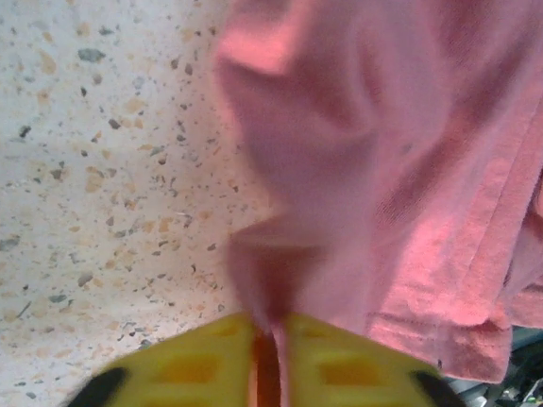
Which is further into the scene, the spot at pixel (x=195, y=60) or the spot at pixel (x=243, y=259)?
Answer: spot at pixel (x=243, y=259)
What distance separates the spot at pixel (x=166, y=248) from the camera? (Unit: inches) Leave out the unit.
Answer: 4
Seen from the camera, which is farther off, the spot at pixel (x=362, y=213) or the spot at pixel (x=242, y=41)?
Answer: spot at pixel (x=362, y=213)
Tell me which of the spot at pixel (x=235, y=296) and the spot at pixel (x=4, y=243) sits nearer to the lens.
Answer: spot at pixel (x=4, y=243)
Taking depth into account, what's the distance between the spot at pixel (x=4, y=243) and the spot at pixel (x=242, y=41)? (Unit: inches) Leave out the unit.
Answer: 3
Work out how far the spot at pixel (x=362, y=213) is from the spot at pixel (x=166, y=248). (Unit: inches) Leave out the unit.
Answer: 2
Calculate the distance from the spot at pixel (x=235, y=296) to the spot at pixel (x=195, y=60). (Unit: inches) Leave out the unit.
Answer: 3
